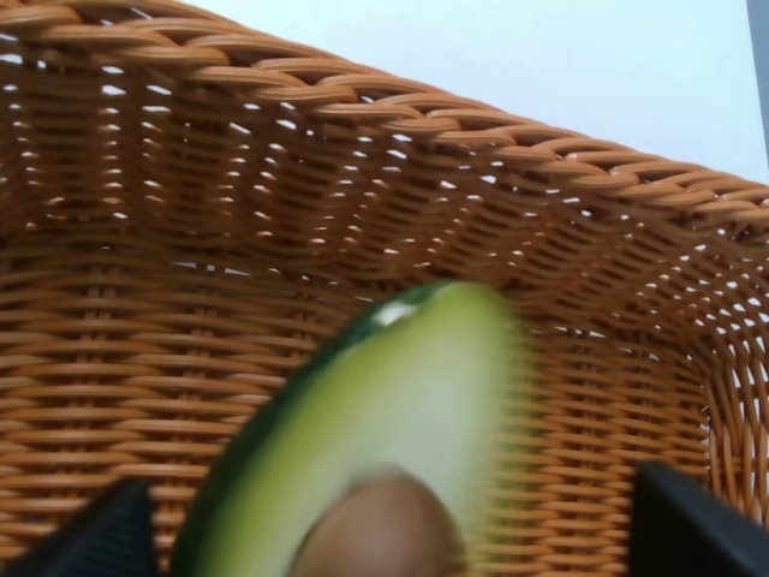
- the wicker basket at (x=135, y=255) observed depth: 18.9 centimetres
- the wicker basket at (x=135, y=255) L-R distance from jaws: 6.5 centimetres to the left
- the wicker basket at (x=135, y=255) up/down from approach axis (gripper frame): 0.9 centimetres up
